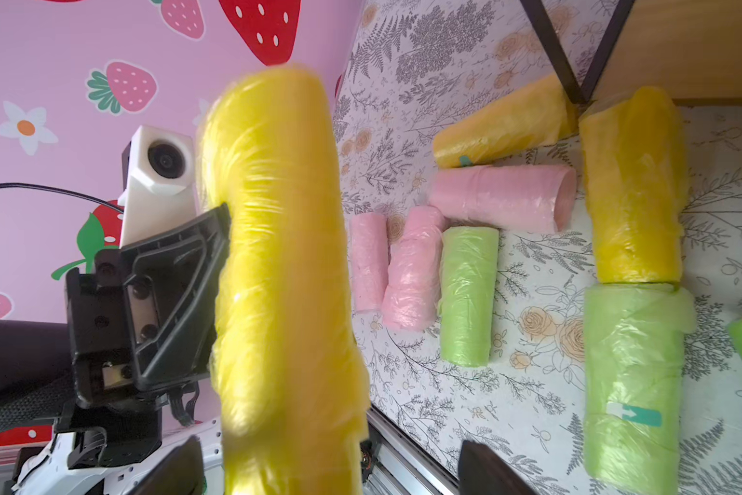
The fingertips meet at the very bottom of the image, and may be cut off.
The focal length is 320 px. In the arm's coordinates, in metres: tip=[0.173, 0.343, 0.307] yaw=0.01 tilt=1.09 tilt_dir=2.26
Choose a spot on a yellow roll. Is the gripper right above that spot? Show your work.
Yellow roll: at (289, 374)
Where the gripper would land: (584, 418)
Gap right in the picture ≈ -0.001 m
Gap up in the picture ≈ 0.024 m
Picture right, in the arm's axes = (cos(yaw), sin(yaw)) = (cos(0.01), sin(0.01)) = (1.000, 0.010)
Picture up, in the arm's axes = (-sin(yaw), cos(yaw)) = (-0.010, 1.000)
Move = gap right × picture right + gap up × picture up = -0.001 × (1.000, 0.010) + 0.024 × (-0.010, 1.000) = (-0.001, 0.024) m
New position = tip + move = (0.173, 0.343) + (-0.001, 0.024) = (0.172, 0.367) m
Length of the move = √((-0.001)² + 0.024²) = 0.024 m
Lined up (within 0.02 m)? 0.024 ≥ 0.02, so no
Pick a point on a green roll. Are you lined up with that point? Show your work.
Green roll: at (639, 320)
Where the gripper would land: (584, 418)
Gap right in the picture ≈ 0.046 m
Gap up in the picture ≈ 0.066 m
Picture right, in the arm's axes = (cos(yaw), sin(yaw)) = (cos(0.01), sin(0.01)) = (1.000, 0.010)
Picture up, in the arm's axes = (-sin(yaw), cos(yaw)) = (-0.010, 1.000)
Move = gap right × picture right + gap up × picture up = 0.046 × (1.000, 0.010) + 0.066 × (-0.010, 1.000) = (0.045, 0.066) m
New position = tip + move = (0.173, 0.343) + (0.045, 0.066) = (0.218, 0.409) m
Length of the move = √(0.045² + 0.066²) = 0.080 m
Lined up (within 0.02 m)? 0.080 ≥ 0.02, so no
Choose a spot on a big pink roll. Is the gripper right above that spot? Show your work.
Big pink roll: at (523, 197)
Where the gripper would land: (584, 418)
Gap right in the picture ≈ -0.010 m
Gap up in the picture ≈ 0.182 m
Picture right, in the arm's axes = (cos(yaw), sin(yaw)) = (cos(0.01), sin(0.01)) = (1.000, 0.010)
Picture up, in the arm's axes = (-sin(yaw), cos(yaw)) = (-0.010, 1.000)
Move = gap right × picture right + gap up × picture up = -0.010 × (1.000, 0.010) + 0.182 × (-0.010, 1.000) = (-0.012, 0.182) m
New position = tip + move = (0.173, 0.343) + (-0.012, 0.182) = (0.161, 0.525) m
Length of the move = √((-0.012)² + 0.182²) = 0.182 m
Lined up (within 0.02 m)? 0.182 ≥ 0.02, so no
